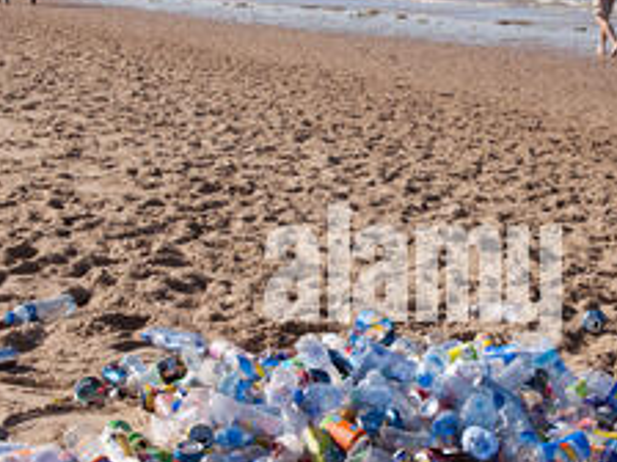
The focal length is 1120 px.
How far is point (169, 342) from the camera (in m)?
4.730
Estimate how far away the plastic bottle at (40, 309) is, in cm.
505.5
